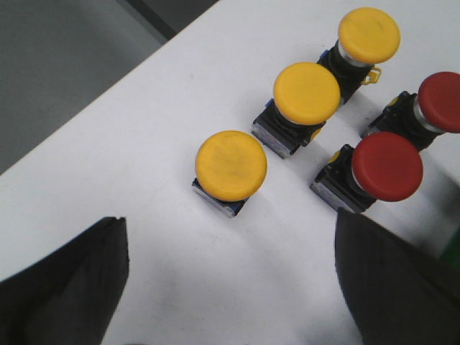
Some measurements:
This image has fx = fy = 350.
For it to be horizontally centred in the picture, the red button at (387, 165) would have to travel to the left.
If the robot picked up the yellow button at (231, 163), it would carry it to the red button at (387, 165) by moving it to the right in the frame.
